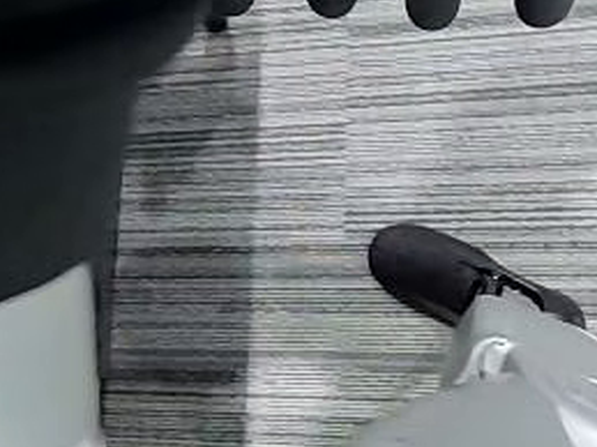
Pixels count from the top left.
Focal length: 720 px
Give the depth of pixel <558, 8> relative to the camera. Measure in m. No need to be exact.
Answer:
0.16
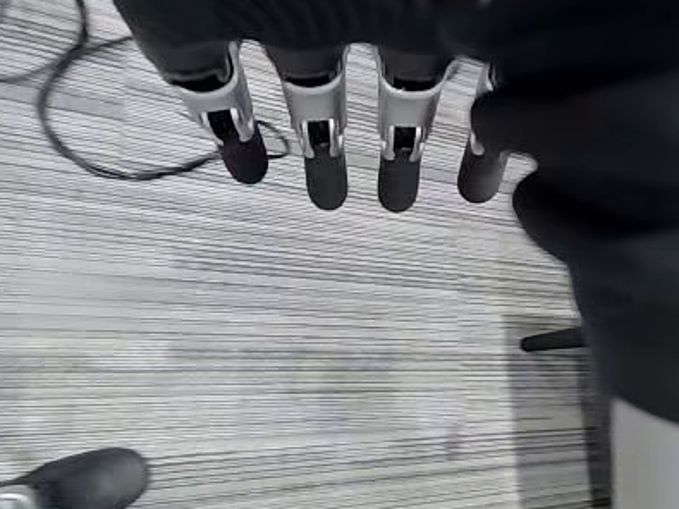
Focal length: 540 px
Give the depth of pixel <404, 281> relative to the camera. Measure in m. No need to be exact.
Answer:
0.72
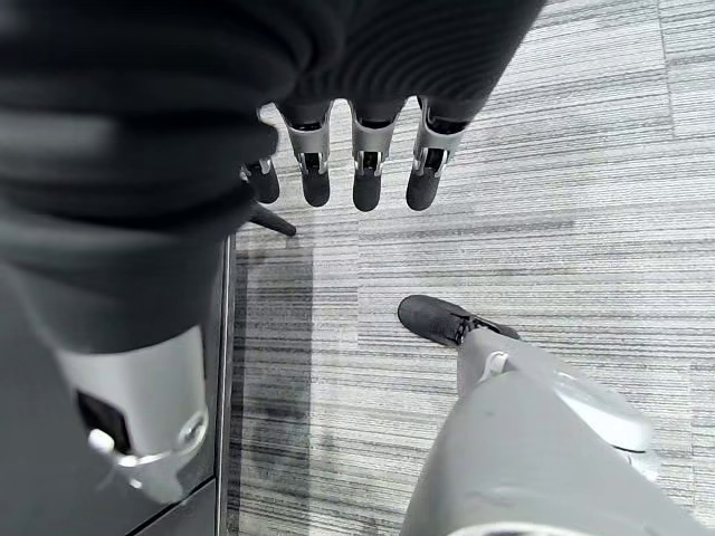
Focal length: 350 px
Give the depth of pixel <428, 255> relative to the camera. Measure in m. No need to be exact.
Answer:
0.58
